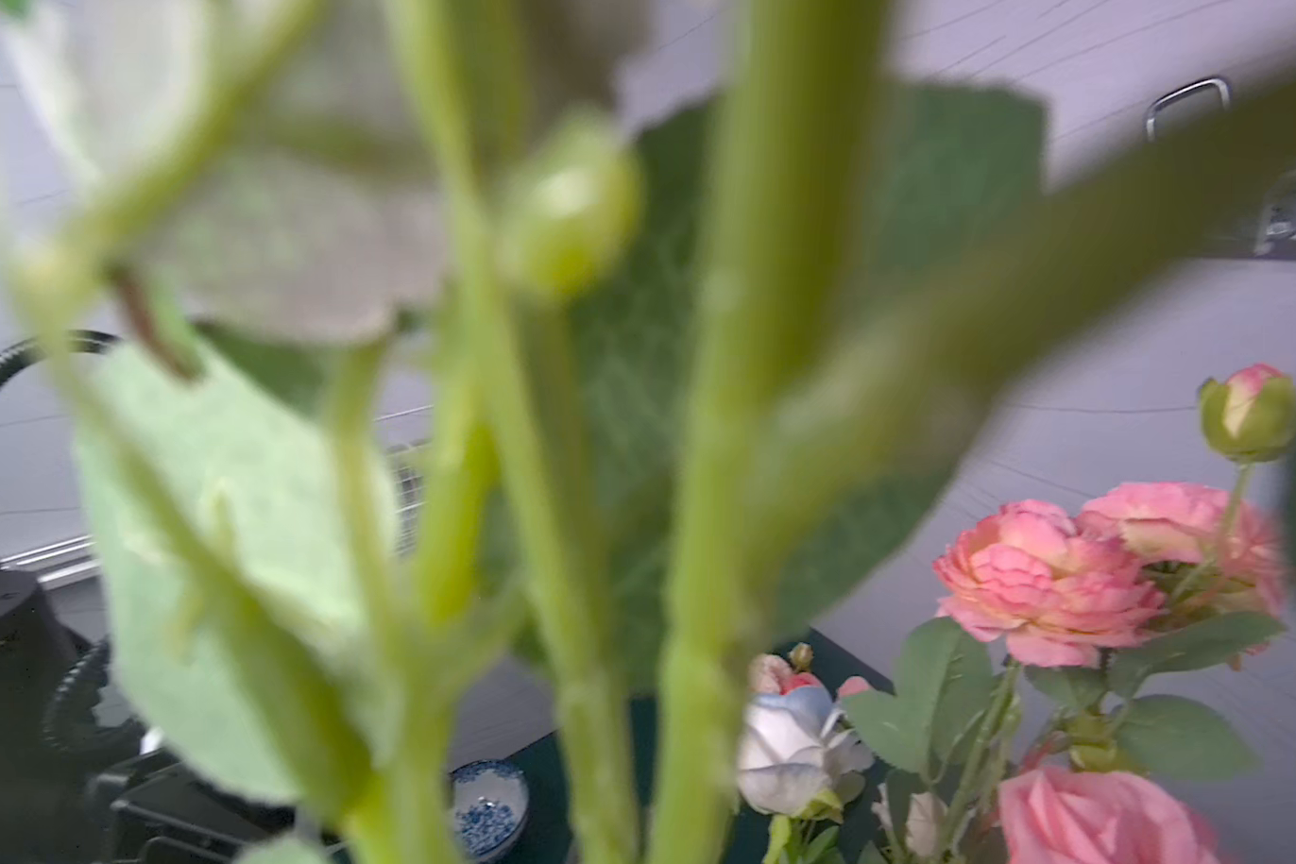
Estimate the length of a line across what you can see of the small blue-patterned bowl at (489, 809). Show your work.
Actual size ≈ 11.8 cm
Opposite edges: (489, 761), (493, 863)
Apparent size = √((493 − 489)² + (863 − 761)²) = 102 px
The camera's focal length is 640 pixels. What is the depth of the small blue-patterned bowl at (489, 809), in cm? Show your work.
Distance from the camera = focal length × actual size ÷ apparent size = 640 × 11.8 ÷ 102 = 74.0 cm
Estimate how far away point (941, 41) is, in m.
0.653
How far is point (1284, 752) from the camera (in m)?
0.541
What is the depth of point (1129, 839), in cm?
19.0
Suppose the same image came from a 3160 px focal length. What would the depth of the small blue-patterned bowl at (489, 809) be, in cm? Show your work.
Distance from the camera = focal length × actual size ÷ apparent size = 3160 × 11.8 ÷ 102 = 365.6 cm
